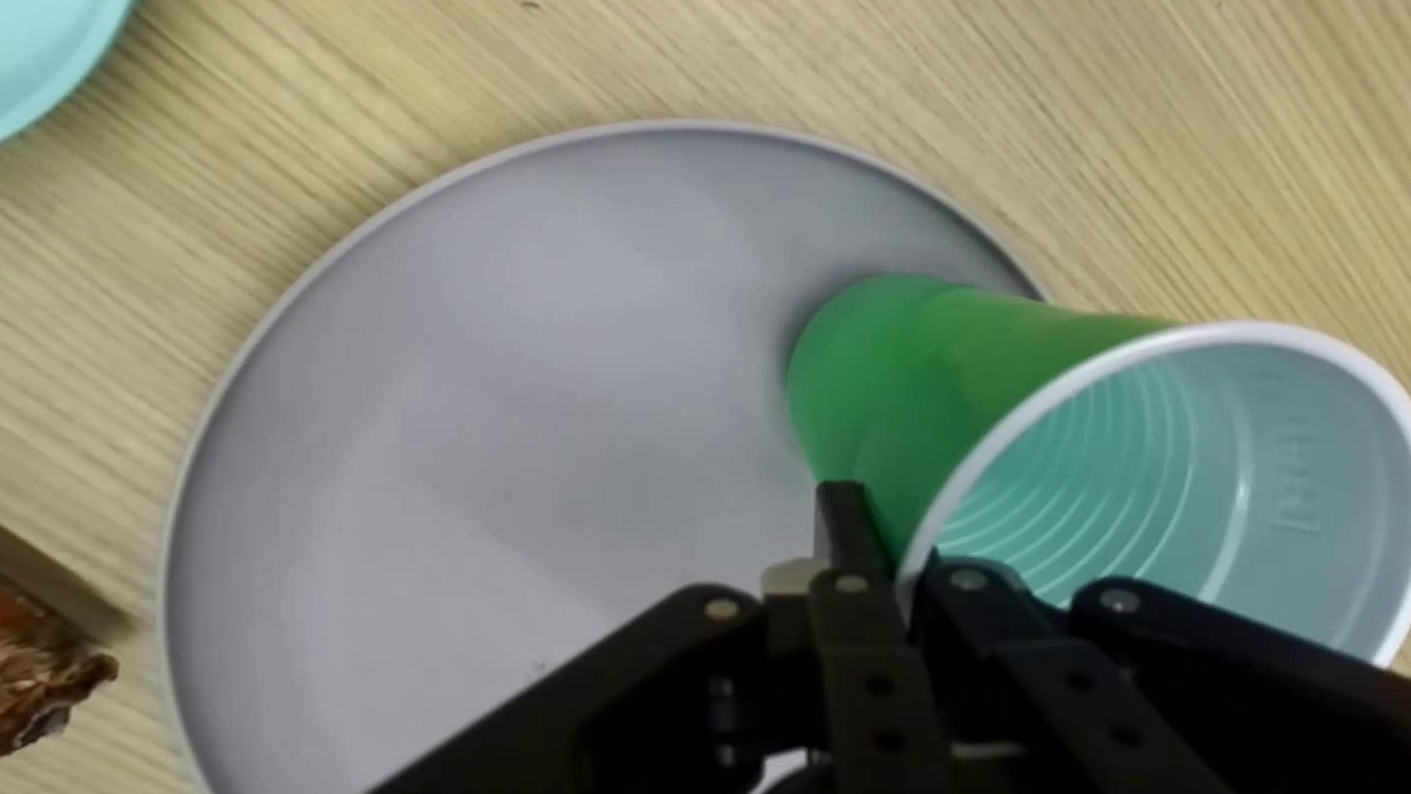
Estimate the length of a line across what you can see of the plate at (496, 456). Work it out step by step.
Physical span: about 22.6 cm
Edges: (173, 702), (882, 164)
Span in pixels = sqrt((882 - 173)^2 + (702 - 164)^2) = 890 px
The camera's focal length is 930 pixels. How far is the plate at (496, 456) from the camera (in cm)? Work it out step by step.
Depth = focal length * physical span / span in pixels = 930 * 22.6 / 890 = 23.6 cm
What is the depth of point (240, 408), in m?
0.220
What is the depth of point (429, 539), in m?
0.244
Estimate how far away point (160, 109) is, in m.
0.203
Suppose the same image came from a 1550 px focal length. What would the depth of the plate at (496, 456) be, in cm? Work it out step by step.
Depth = focal length * physical span / span in pixels = 1550 * 22.6 / 890 = 39.4 cm
